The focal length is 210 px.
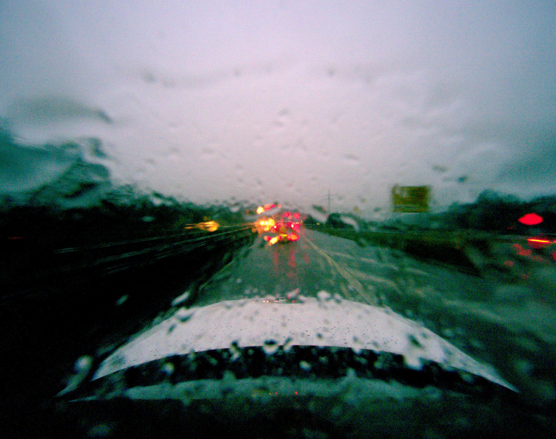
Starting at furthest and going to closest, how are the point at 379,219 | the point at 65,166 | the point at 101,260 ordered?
the point at 65,166 → the point at 379,219 → the point at 101,260

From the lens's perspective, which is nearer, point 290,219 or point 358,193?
point 290,219

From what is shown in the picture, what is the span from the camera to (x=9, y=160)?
2274 cm

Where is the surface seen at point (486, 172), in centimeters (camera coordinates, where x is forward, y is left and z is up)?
(692, -700, 155)

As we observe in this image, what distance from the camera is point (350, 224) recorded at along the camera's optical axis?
683 inches

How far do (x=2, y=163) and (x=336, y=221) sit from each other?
31814 mm

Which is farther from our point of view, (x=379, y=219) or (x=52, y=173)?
(x=52, y=173)

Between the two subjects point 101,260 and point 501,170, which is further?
point 501,170

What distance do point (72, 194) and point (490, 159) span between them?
40.6 m

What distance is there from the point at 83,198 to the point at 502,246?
33.6 metres

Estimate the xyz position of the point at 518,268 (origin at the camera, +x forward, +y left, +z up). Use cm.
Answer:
(683, -795, -159)

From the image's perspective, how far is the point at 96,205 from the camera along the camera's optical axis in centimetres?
1973

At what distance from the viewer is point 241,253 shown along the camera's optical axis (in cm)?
961

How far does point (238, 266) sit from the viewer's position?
6.89m

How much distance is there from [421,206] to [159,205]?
31.4 m

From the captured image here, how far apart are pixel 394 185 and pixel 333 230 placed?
19715mm

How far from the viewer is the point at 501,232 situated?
6.72 meters

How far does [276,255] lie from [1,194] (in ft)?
79.5

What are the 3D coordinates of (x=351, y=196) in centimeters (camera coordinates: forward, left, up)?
(1726, -608, 186)

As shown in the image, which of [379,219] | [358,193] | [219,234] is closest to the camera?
[219,234]

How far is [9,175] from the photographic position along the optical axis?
1833 centimetres

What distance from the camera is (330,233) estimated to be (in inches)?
910

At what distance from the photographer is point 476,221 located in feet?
23.3
